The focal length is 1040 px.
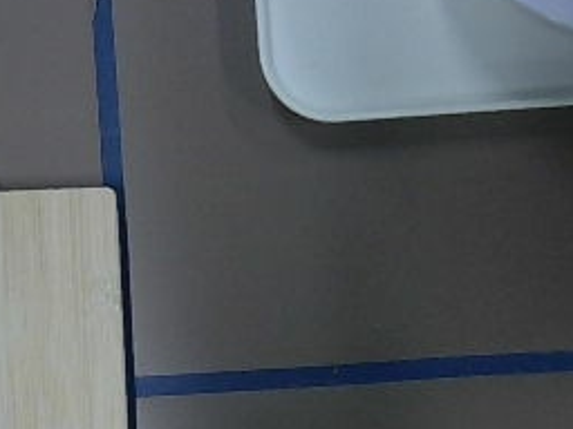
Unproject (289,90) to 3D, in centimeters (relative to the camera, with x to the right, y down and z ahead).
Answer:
(0.1, -5.7, 49.9)

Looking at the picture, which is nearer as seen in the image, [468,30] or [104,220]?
[104,220]

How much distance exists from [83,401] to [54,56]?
163 mm

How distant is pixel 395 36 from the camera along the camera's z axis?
51.0 cm

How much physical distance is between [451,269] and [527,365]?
0.058 meters

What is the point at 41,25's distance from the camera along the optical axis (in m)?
0.496

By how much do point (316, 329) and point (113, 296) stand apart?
98mm

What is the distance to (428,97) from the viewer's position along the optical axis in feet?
1.668

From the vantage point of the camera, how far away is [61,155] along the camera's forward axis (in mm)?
490

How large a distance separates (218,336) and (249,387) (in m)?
0.029

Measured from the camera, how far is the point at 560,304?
0.504 meters

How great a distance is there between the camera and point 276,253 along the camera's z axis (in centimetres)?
49.5

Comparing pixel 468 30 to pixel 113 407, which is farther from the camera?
pixel 468 30

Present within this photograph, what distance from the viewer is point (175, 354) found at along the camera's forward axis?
485 millimetres

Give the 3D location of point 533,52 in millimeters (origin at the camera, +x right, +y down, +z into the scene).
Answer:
(116, -75, 516)

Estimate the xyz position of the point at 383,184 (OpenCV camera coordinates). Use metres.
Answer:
(0.046, -0.014, 0.504)

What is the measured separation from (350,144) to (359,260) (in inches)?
2.18

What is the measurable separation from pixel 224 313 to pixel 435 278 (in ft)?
0.332

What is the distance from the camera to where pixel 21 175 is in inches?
19.17

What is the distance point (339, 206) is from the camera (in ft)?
1.643
